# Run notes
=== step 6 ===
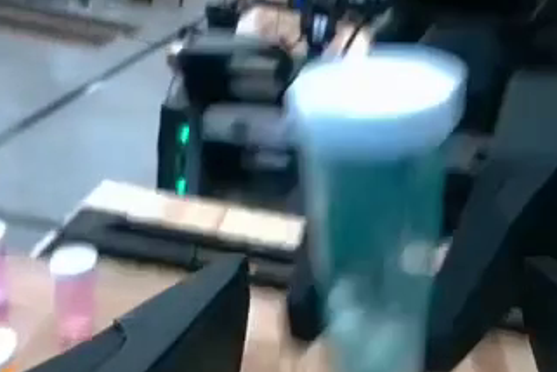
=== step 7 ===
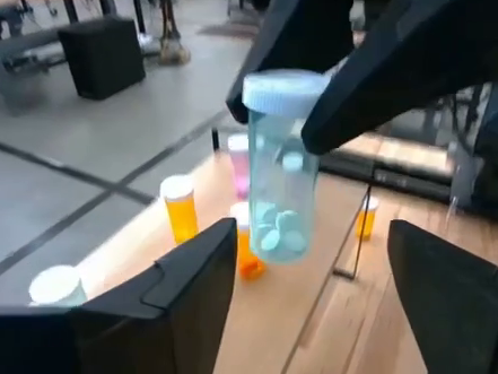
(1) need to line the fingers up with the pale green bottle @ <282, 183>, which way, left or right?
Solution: Left.
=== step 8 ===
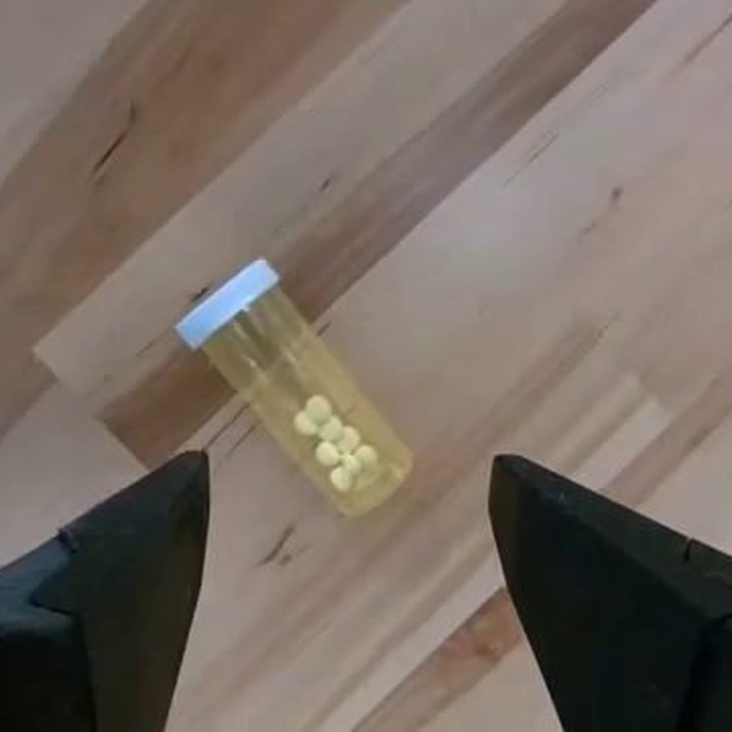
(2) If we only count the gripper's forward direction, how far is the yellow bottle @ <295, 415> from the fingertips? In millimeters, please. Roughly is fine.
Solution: Roughly 59 mm.
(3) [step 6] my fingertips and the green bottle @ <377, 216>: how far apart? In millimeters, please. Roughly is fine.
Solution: Roughly 20 mm.
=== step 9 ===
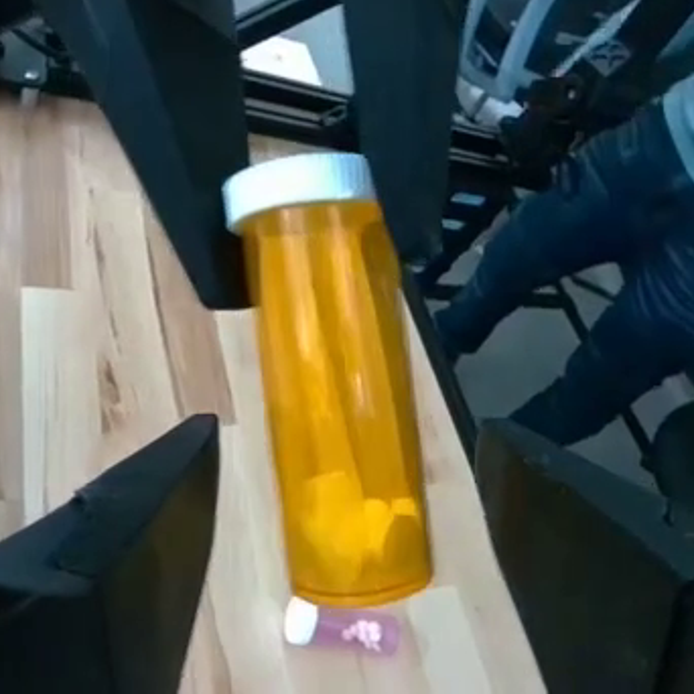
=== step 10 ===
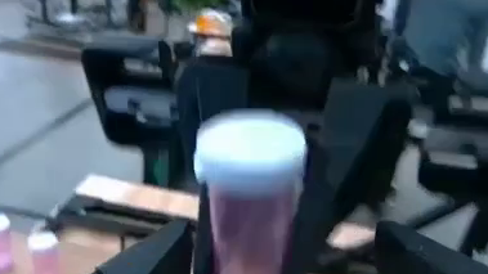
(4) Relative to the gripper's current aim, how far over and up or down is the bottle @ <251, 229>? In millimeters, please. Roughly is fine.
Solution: Left by 11 mm, then up by 4 mm.
